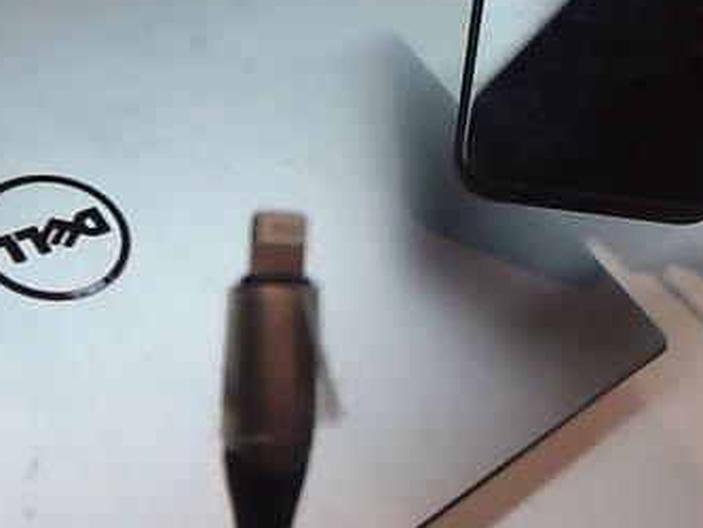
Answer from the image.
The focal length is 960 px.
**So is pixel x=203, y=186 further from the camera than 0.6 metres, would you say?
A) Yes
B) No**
B

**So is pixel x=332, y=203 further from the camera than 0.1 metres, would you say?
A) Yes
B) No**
A

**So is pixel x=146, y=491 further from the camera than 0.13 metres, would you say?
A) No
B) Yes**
B

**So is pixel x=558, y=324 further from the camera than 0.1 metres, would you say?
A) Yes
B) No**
A

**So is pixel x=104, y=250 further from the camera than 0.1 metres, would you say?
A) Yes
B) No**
A

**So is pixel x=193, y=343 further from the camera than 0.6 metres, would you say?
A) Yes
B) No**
B

